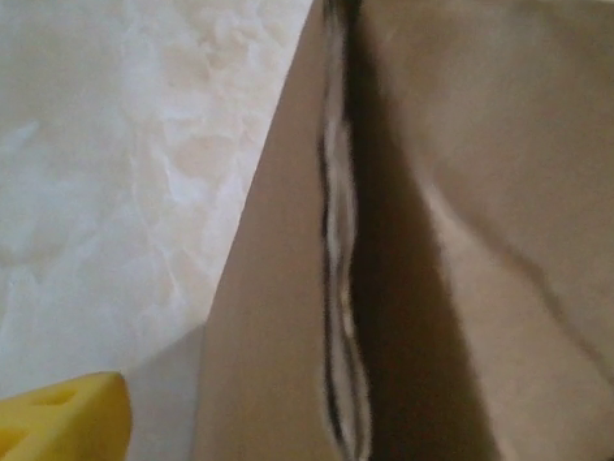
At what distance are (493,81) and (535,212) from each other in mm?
13

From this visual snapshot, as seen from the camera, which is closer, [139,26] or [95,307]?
[95,307]

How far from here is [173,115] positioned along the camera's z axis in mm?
209

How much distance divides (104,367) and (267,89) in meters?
0.132

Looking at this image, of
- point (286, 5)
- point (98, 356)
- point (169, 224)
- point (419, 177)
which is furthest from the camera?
point (286, 5)

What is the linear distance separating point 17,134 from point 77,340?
0.270ft

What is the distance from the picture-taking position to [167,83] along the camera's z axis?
21.4cm

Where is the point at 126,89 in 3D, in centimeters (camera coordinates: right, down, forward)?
(-7.4, -5.8, 20.8)

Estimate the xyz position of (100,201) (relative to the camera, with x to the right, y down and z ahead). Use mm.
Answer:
(-77, -11, 188)

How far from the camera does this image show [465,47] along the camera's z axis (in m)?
0.050

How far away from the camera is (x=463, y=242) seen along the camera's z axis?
4.7cm

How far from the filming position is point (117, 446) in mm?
91

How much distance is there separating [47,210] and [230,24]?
0.118 meters

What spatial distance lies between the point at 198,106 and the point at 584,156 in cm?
18.2

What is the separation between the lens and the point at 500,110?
50 millimetres

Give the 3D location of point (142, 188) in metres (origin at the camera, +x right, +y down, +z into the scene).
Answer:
(-0.063, -0.016, 0.194)

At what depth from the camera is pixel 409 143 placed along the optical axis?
48mm

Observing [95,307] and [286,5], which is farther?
[286,5]

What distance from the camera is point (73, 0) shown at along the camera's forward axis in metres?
0.217

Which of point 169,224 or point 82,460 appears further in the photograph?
point 169,224

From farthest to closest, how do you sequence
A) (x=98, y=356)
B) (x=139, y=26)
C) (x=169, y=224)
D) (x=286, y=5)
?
(x=286, y=5)
(x=139, y=26)
(x=169, y=224)
(x=98, y=356)

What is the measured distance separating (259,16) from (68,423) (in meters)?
0.212

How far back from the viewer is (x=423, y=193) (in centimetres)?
4.7
